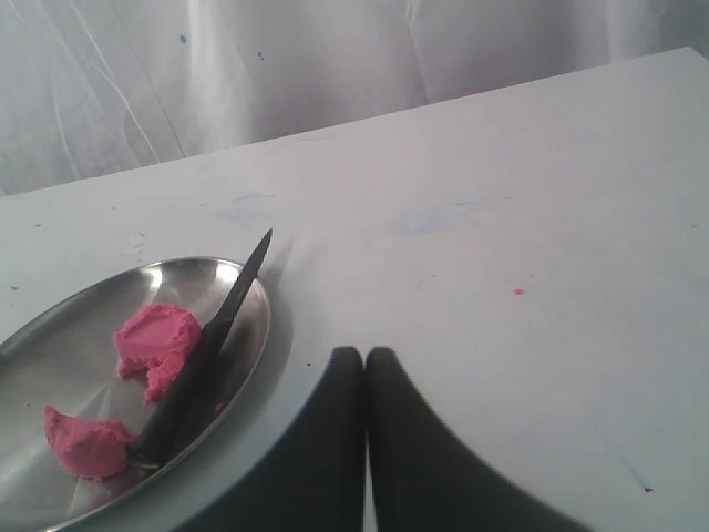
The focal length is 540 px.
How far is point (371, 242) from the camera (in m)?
0.50
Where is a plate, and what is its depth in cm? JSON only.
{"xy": [60, 360], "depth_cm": 45.5}
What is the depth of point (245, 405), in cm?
37.2
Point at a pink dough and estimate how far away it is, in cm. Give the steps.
Pixel: (156, 340)
Endpoints: (125, 378), (190, 314)
Size in pixels = √((190 − 125)² + (378 − 314)²) = 91 px
Physical size ≈ 7.2 cm
Distance = focal length × physical size ÷ size in pixels = 540 × 7.2 ÷ 91 = 42.7 cm
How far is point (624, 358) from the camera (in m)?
0.33
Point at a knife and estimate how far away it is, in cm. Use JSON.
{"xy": [149, 453], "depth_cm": 33.6}
